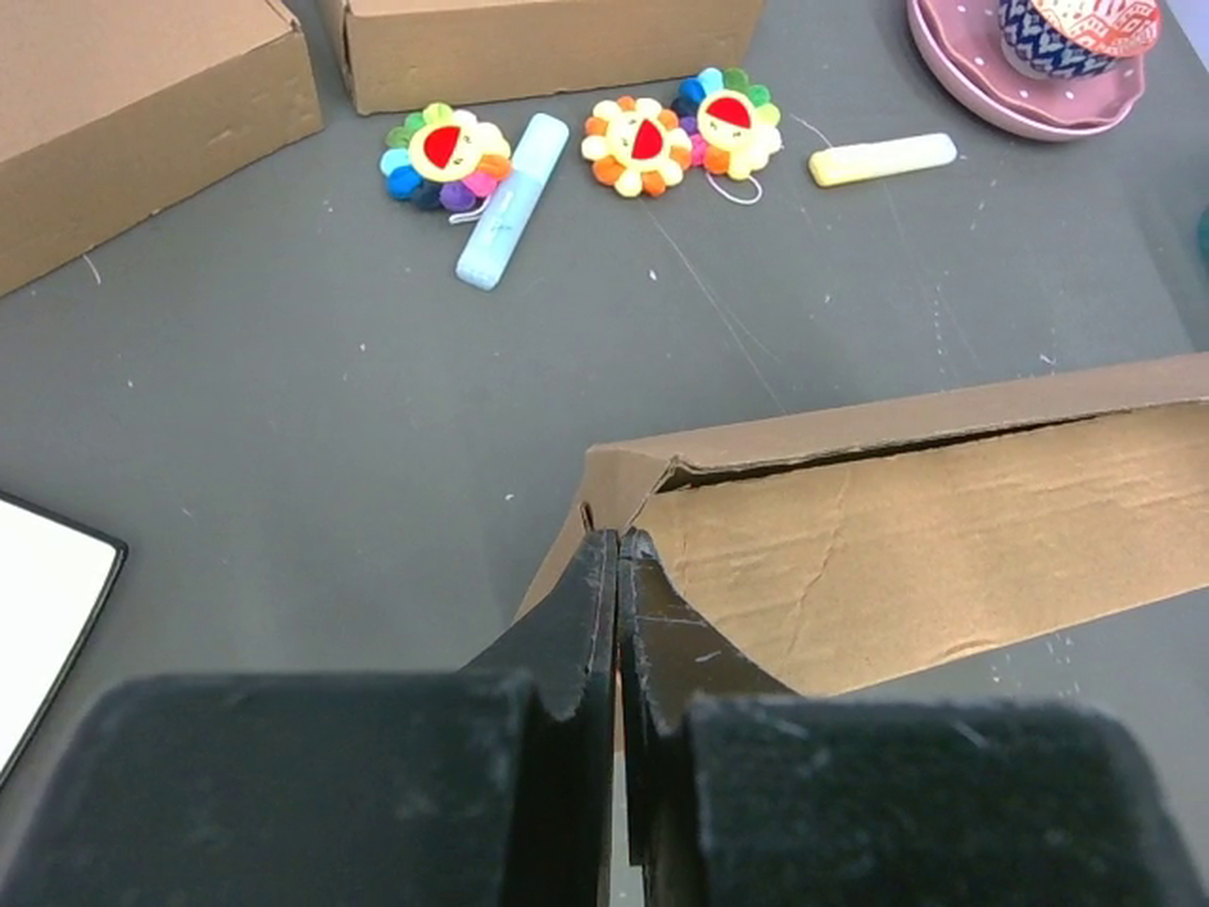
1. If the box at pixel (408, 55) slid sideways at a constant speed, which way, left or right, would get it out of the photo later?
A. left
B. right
B
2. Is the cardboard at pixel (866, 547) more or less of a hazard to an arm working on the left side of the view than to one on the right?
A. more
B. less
B
